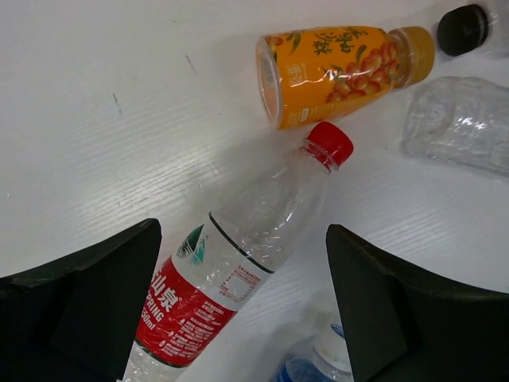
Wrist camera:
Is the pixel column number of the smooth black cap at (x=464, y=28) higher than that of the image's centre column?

yes

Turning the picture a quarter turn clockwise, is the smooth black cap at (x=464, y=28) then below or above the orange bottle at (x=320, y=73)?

below

